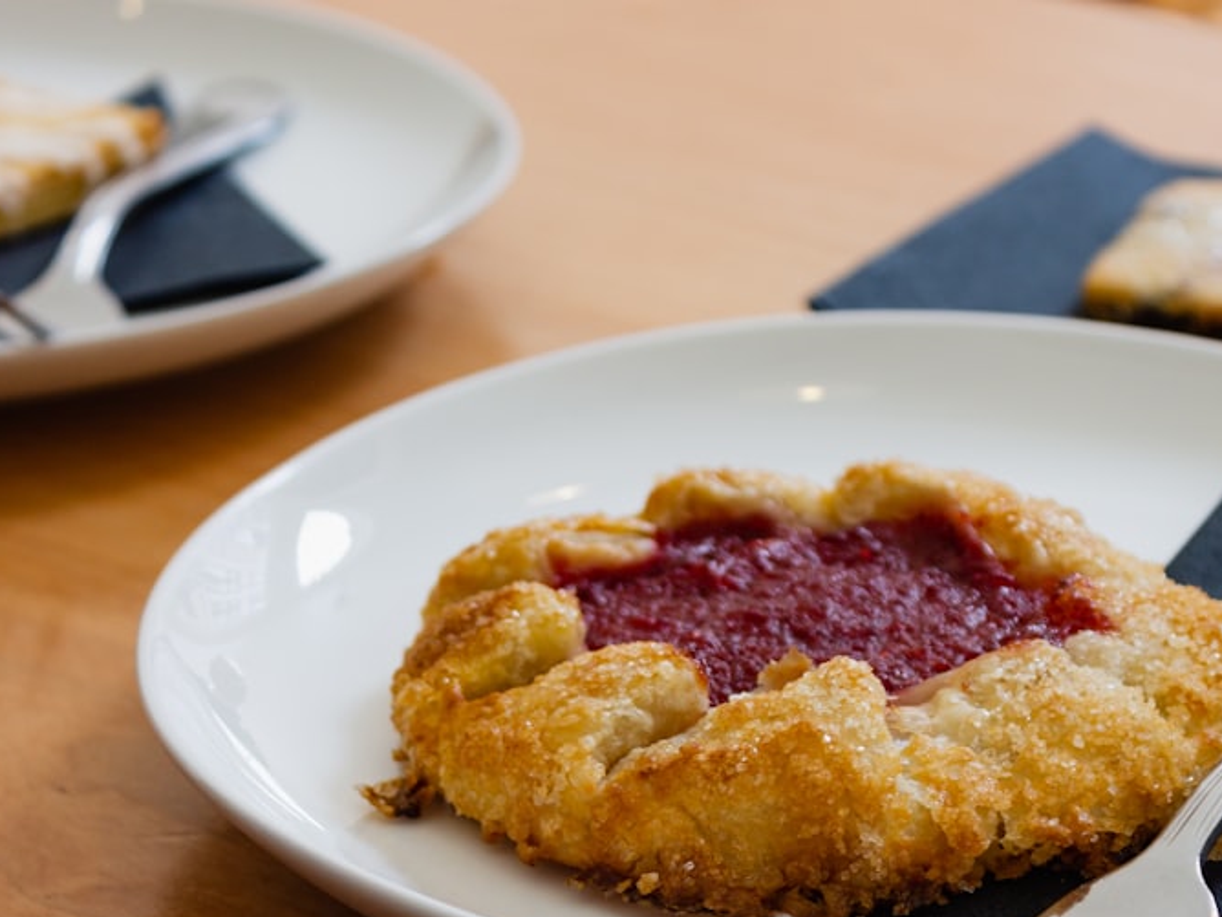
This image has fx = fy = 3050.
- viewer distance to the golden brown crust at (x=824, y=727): 42 centimeters
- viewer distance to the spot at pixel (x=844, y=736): 42 centimeters
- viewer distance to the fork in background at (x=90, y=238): 64 centimeters
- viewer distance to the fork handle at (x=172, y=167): 68 centimeters
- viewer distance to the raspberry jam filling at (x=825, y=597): 46 centimeters
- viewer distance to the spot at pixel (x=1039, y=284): 65 centimeters
